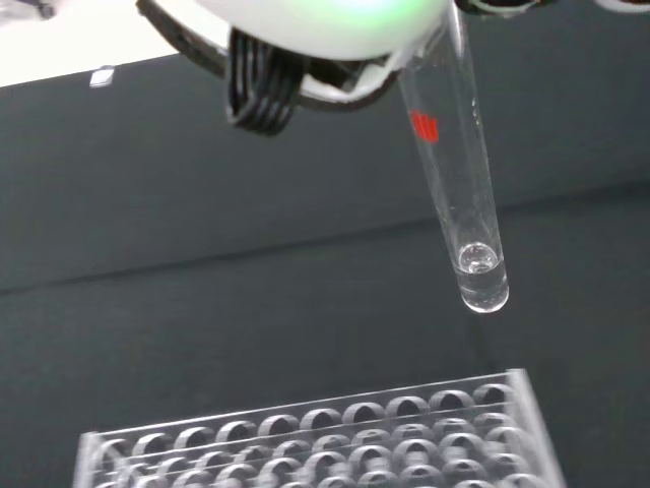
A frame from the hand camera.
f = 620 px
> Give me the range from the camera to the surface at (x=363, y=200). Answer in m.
0.552 metres.
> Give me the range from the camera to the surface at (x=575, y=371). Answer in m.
0.416 metres.
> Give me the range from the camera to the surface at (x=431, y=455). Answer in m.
0.385 metres.
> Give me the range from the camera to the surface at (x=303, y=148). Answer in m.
0.612 metres.
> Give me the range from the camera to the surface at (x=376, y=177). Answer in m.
0.569 metres.
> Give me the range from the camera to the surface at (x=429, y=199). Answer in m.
0.541 metres.
